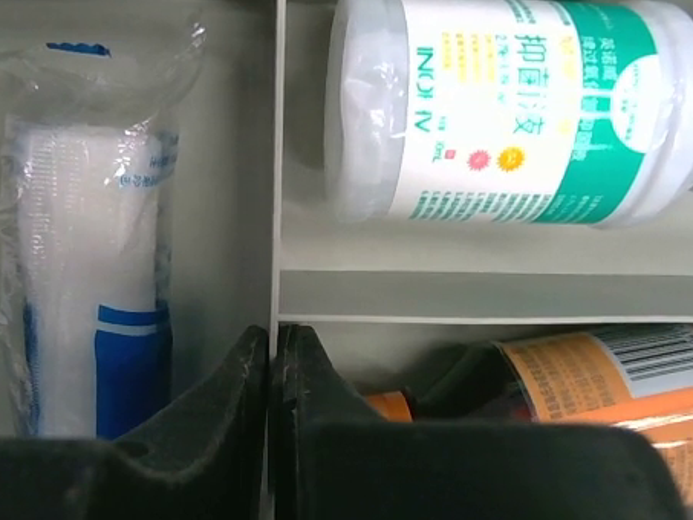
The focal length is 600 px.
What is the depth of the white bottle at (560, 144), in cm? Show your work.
True size ≈ 4.1 cm
Opposite edges: (559, 221), (564, 3)
Apparent size = √((564 − 559)² + (221 − 3)²) = 218 px
Distance from the camera = focal length × true size ÷ apparent size = 600 × 4.1 ÷ 218 = 11.3 cm
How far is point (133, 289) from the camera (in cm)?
12.5
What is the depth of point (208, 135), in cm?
14.2
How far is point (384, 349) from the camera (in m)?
0.167
